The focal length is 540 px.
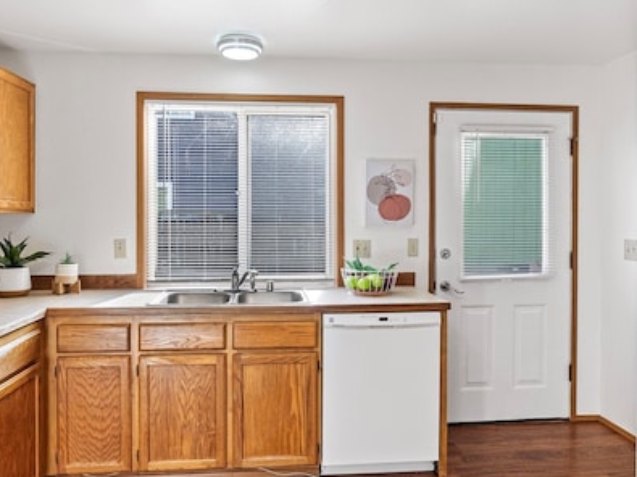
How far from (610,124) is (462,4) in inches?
59.7

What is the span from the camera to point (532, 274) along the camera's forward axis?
339cm

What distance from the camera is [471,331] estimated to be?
3.36 m

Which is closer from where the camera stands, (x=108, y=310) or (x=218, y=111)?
(x=108, y=310)

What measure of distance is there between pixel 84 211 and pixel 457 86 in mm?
2364

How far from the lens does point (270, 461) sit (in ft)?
8.60

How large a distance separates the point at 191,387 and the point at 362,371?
83 centimetres

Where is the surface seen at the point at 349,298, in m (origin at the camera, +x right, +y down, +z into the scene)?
(0.16, 0.32, 2.81)

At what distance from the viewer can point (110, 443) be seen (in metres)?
2.56

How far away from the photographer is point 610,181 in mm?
3304

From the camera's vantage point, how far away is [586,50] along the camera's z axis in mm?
3087

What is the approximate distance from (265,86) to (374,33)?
2.50 ft

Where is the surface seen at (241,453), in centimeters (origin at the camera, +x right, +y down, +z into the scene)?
(-38, 104, 260)

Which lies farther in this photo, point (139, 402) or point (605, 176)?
point (605, 176)

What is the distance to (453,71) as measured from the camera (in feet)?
10.9

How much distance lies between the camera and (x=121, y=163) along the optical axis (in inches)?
123

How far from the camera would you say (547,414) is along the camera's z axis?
3.42 metres

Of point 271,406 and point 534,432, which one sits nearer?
point 271,406

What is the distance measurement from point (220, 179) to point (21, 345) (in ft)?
4.63

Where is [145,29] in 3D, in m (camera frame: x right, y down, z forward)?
(-0.88, -1.06, 2.71)

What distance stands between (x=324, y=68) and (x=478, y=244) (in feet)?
4.71
